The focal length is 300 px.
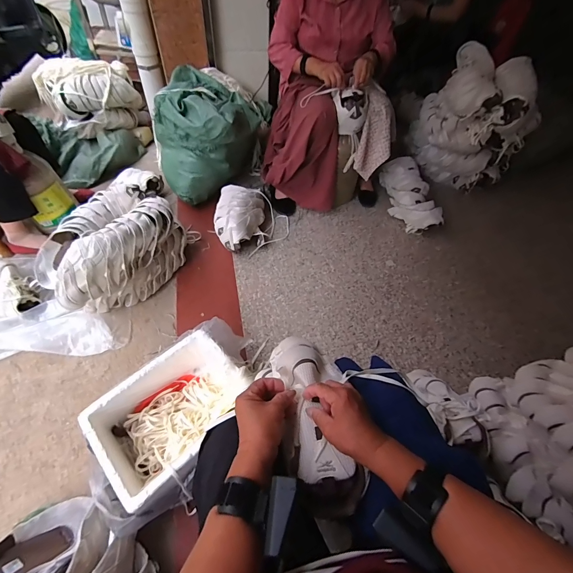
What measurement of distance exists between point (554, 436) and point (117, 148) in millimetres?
1936

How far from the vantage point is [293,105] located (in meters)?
1.247

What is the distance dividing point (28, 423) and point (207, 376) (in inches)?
20.75

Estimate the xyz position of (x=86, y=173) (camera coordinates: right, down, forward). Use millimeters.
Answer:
(-1011, -570, 1534)

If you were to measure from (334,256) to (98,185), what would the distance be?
4.031ft

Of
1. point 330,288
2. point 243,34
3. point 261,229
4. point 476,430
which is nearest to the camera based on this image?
point 476,430

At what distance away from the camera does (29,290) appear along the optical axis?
41.36 inches

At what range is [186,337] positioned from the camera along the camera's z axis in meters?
0.808

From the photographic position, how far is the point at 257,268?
1.169 meters

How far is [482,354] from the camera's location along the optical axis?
97.7cm

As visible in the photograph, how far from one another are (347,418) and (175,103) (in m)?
1.248

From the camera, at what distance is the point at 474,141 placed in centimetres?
131.1

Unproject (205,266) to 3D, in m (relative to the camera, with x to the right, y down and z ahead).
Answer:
(-0.302, -0.075, 1.134)

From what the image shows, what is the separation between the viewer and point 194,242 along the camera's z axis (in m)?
1.216

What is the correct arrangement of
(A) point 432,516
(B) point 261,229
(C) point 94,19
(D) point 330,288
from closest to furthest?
(A) point 432,516
(D) point 330,288
(B) point 261,229
(C) point 94,19

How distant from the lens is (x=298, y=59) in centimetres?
116.7

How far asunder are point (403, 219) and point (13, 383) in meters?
1.549

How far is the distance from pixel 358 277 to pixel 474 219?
0.831 m

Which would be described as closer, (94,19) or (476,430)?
(476,430)

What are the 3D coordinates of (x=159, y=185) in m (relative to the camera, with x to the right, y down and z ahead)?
(-0.584, -0.463, 1.395)

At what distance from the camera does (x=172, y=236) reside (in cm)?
110.2

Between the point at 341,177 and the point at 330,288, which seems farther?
the point at 341,177
